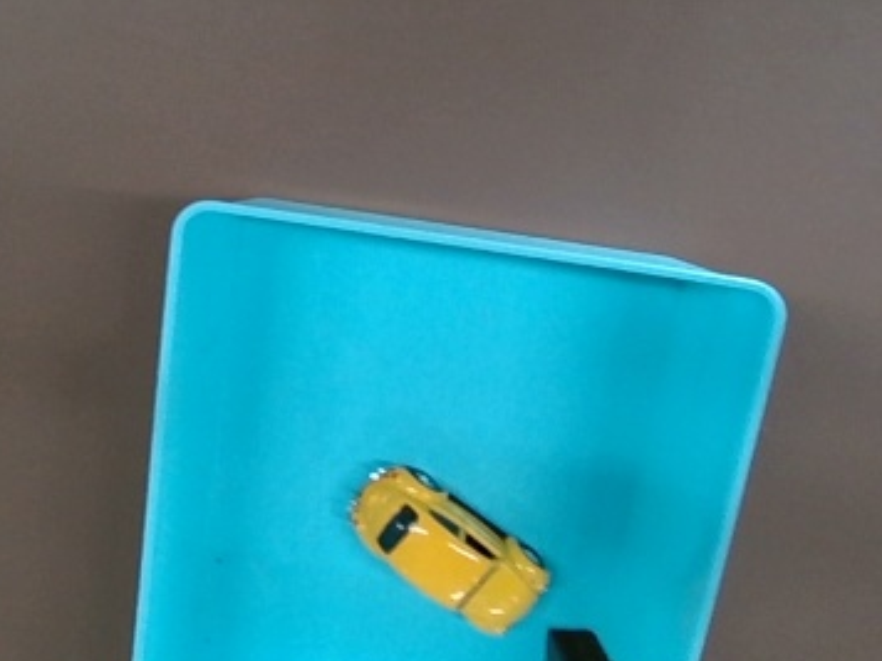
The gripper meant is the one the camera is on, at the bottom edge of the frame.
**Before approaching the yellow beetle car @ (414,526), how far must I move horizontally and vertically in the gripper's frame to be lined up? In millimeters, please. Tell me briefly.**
Go 53 millimeters to the right and 86 millimeters down.

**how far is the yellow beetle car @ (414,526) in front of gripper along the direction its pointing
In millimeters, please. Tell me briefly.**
300 millimeters.

